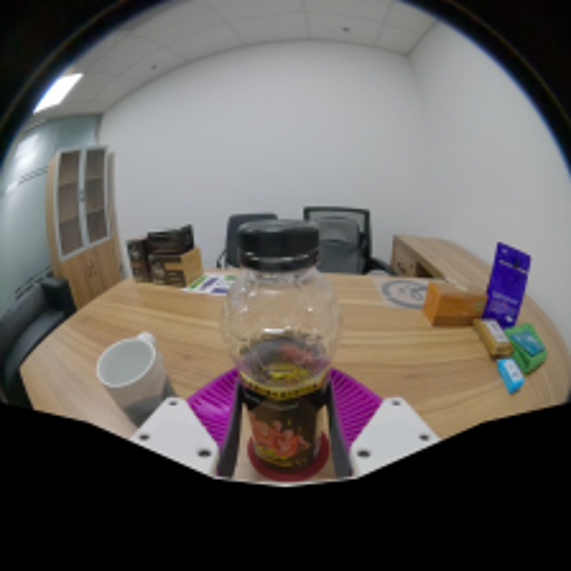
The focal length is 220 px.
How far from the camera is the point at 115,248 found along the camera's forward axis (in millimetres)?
2014

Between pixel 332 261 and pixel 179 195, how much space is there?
1543 millimetres

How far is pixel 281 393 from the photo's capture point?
9.8cm

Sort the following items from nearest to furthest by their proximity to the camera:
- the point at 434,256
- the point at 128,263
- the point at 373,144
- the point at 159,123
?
1. the point at 434,256
2. the point at 373,144
3. the point at 159,123
4. the point at 128,263

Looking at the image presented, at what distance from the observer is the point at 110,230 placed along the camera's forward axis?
1908 millimetres

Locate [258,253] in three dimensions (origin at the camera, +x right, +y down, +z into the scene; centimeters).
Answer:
(-1.1, -1.2, 8.8)

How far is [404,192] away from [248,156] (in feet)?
4.23

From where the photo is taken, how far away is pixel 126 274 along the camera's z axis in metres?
2.21

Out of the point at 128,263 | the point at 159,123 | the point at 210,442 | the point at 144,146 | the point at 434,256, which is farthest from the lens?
the point at 128,263

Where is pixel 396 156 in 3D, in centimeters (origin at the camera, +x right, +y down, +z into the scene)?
(86.8, -101.1, 139.1)

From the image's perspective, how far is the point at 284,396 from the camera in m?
0.10

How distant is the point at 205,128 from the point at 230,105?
12.15 inches

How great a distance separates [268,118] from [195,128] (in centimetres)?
69.4

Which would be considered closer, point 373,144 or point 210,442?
point 210,442

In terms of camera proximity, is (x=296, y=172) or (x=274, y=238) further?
(x=296, y=172)

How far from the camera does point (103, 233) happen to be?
181.7 centimetres

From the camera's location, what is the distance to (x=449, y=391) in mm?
235

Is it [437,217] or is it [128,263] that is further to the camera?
[128,263]

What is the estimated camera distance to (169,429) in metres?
0.07

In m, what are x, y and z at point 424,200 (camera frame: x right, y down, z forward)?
(1.127, -0.690, 1.472)

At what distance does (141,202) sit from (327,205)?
6.119 ft

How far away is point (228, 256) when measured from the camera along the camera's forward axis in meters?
1.56

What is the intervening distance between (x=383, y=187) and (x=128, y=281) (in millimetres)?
1753
